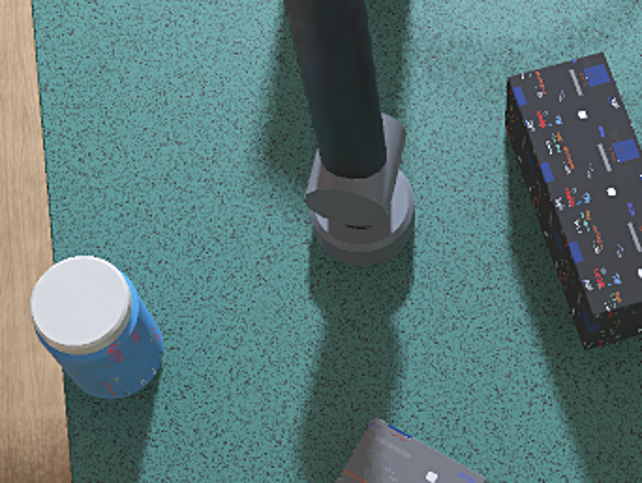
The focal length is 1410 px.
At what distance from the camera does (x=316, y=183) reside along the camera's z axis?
3.110ft

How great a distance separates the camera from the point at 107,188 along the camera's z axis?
108.6 centimetres

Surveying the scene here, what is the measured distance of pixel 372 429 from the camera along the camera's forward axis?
969 millimetres

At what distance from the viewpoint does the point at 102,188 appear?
3.566ft

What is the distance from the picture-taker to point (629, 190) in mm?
965

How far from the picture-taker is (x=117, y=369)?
37.95 inches

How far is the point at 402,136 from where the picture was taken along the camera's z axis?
0.97 meters

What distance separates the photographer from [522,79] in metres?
1.01

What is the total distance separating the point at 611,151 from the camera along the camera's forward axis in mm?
978
